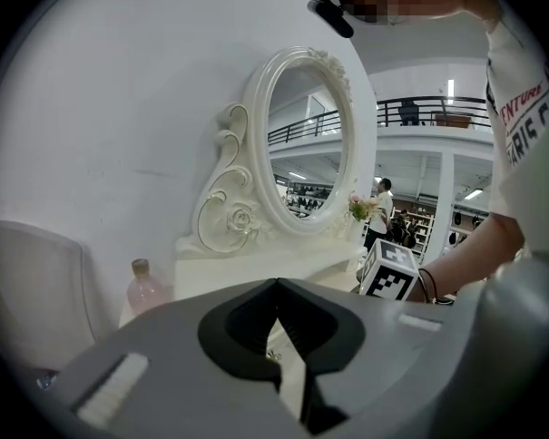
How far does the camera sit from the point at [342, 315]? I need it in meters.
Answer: 0.056
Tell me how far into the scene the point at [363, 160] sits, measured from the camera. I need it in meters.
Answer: 0.645
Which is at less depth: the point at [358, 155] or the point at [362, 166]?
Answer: point at [358, 155]
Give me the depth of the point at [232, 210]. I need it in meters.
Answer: 0.266
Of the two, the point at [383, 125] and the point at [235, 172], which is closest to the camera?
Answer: point at [235, 172]
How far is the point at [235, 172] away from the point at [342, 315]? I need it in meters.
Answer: 0.266
